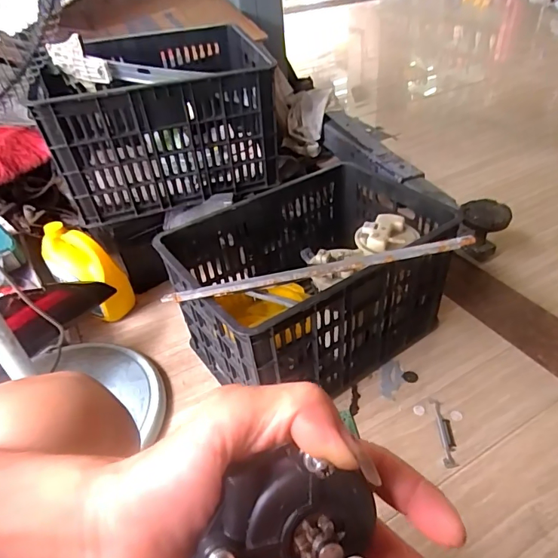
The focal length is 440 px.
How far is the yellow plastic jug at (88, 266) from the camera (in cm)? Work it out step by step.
Opposite edges: (43, 227), (133, 308)
Physical span ≈ 28.1 cm
Span in pixels = √((133 − 43)² + (308 − 227)²) = 121 px
Depth = focal length × physical span ÷ span in pixels = 440 × 28.1 ÷ 121 = 102.2 cm
